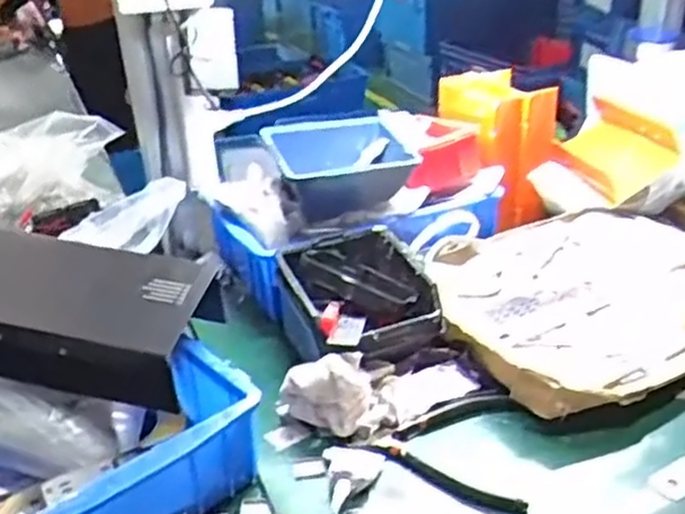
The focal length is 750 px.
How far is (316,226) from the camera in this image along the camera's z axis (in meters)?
0.735

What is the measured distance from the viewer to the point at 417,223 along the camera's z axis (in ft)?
2.481

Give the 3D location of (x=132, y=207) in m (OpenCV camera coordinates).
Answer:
(-0.207, -0.048, 0.742)

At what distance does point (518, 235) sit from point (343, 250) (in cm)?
20.5

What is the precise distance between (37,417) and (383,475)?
256 millimetres

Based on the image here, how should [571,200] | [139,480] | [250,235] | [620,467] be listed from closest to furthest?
1. [139,480]
2. [620,467]
3. [250,235]
4. [571,200]

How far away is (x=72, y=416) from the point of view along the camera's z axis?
0.551 meters

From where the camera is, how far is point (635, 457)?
55.5 cm

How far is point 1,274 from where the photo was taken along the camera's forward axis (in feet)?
1.889

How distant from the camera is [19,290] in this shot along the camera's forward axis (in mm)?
571

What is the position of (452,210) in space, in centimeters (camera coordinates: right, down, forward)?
(11.2, -4.8, 76.4)

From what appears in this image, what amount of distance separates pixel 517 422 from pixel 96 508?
1.068 ft

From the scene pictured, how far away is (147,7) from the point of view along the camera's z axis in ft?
2.296

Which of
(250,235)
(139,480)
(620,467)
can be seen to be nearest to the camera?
(139,480)

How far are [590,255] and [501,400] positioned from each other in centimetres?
24.0

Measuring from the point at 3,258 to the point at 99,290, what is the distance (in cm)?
7.7

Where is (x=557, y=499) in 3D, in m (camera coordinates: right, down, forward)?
(0.153, 0.173, 0.532)

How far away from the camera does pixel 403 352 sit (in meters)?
0.656

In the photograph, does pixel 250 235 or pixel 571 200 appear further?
pixel 571 200

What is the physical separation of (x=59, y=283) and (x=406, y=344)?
0.942 feet

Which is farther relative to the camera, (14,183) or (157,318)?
(14,183)

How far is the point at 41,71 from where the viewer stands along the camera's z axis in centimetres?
188.0

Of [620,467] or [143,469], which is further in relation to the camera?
[620,467]
